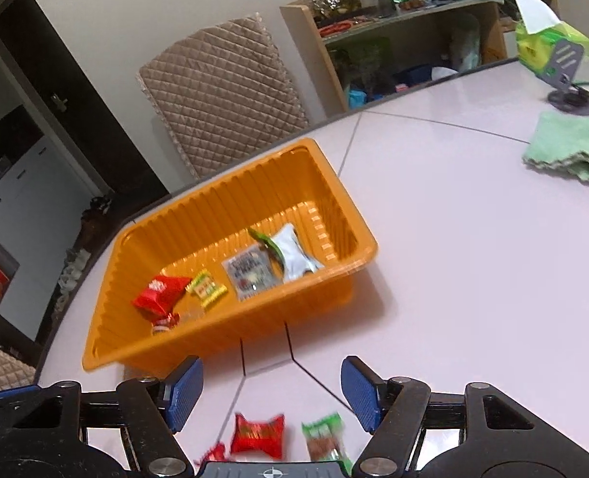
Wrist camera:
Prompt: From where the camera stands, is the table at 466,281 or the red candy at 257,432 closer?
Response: the red candy

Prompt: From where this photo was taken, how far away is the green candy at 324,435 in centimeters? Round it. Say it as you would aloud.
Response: twenty-one centimetres

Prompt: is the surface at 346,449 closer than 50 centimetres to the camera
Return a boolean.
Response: true

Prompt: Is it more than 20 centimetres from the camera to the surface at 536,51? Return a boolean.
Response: true

